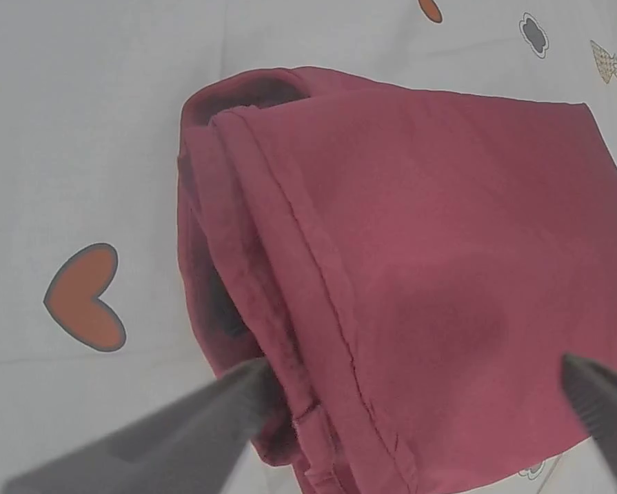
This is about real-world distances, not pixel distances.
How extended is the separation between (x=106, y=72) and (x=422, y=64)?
0.184m

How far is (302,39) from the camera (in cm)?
18.2

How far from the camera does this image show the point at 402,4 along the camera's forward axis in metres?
0.204

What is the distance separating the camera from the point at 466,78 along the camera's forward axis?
0.220 metres

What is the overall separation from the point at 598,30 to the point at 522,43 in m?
0.208

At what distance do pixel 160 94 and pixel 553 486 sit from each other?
39.1 centimetres

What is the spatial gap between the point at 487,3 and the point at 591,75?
17.5 centimetres

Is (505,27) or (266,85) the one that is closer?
(266,85)

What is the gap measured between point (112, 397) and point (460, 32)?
30.7cm

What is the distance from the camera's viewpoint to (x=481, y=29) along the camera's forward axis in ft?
0.752

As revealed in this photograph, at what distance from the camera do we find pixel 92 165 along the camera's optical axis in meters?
0.151

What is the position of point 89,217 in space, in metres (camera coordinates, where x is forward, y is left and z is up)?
(0.151, 0.095, 0.009)

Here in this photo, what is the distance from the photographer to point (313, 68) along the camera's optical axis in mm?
160

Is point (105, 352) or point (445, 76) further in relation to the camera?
point (445, 76)

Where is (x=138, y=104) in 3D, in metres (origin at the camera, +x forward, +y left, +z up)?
(0.157, 0.082, 0.061)

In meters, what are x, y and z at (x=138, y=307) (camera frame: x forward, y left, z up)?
(0.157, 0.074, -0.027)

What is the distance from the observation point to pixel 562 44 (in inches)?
10.59

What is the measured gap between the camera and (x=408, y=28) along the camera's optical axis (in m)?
0.205

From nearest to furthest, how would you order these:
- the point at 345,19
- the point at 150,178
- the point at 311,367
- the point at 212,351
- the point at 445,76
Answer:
the point at 311,367, the point at 212,351, the point at 150,178, the point at 345,19, the point at 445,76

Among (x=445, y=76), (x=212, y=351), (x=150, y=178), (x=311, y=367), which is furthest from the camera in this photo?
(x=445, y=76)

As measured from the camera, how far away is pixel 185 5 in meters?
0.162

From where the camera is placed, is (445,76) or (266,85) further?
(445,76)

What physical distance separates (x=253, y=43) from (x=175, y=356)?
155 mm
